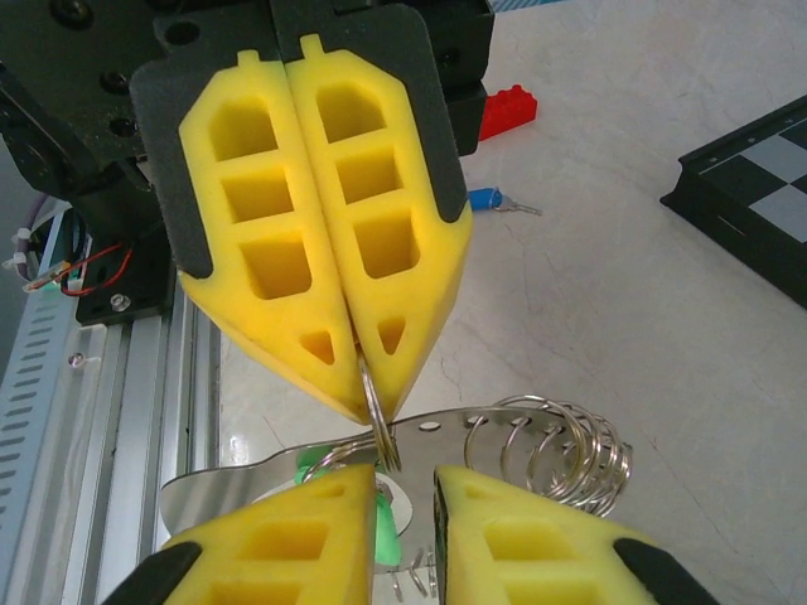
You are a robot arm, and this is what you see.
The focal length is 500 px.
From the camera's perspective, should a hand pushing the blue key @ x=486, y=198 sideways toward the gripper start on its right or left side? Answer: Right
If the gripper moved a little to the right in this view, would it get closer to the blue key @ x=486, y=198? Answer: Yes
